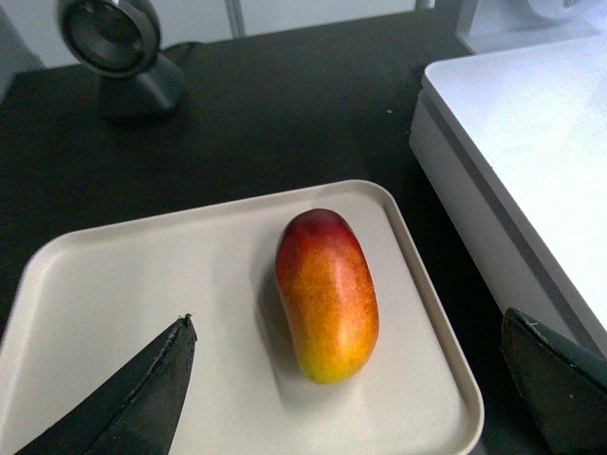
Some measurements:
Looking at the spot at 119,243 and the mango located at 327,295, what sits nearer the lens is the mango located at 327,295.
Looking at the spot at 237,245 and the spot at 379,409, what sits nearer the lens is the spot at 379,409.
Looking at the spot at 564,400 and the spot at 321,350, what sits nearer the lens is the spot at 564,400.
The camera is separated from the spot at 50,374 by twenty-six centimetres.
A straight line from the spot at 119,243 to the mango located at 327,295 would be twenty centimetres long.
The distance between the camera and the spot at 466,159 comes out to twenty-six centimetres.
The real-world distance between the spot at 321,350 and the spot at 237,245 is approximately thirteen centimetres.
